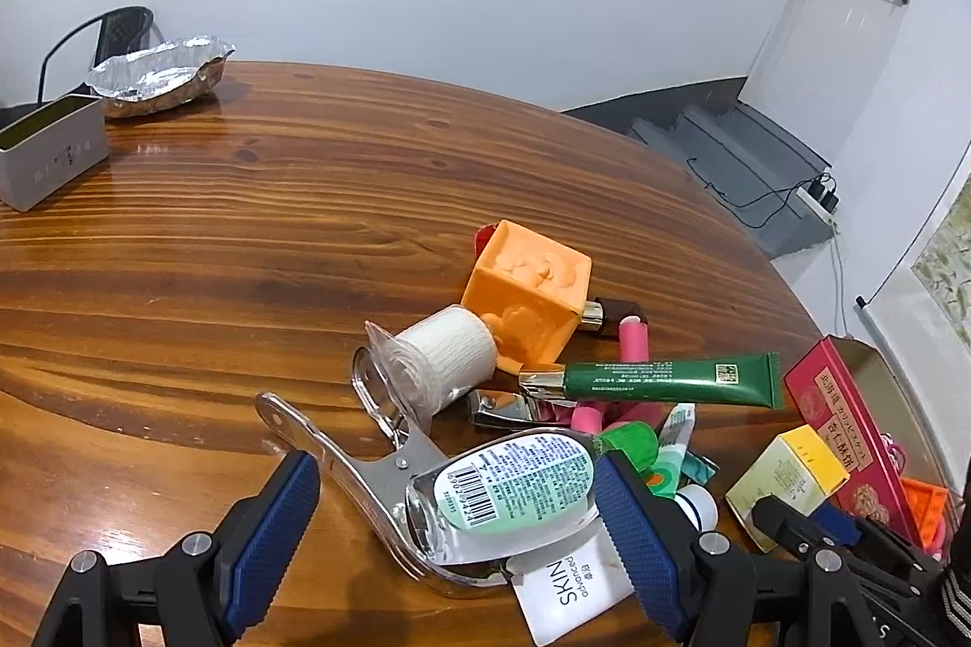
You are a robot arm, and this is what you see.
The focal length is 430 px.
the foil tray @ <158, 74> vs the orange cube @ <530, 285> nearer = orange cube
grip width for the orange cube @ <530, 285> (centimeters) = 5.5
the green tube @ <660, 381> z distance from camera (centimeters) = 17.2
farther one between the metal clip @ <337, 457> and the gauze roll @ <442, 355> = gauze roll
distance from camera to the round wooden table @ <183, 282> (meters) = 0.208
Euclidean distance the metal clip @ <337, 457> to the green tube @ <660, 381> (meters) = 0.135
